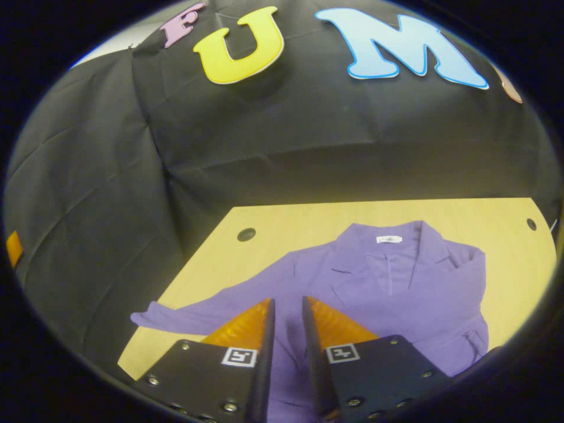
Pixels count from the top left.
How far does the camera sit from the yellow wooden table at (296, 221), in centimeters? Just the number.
52.5

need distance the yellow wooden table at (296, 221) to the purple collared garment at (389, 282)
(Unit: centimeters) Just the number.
31.4

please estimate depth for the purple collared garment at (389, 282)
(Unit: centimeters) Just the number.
26.9

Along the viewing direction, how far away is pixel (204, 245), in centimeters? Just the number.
53.2

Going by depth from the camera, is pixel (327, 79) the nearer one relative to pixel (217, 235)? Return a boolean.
True

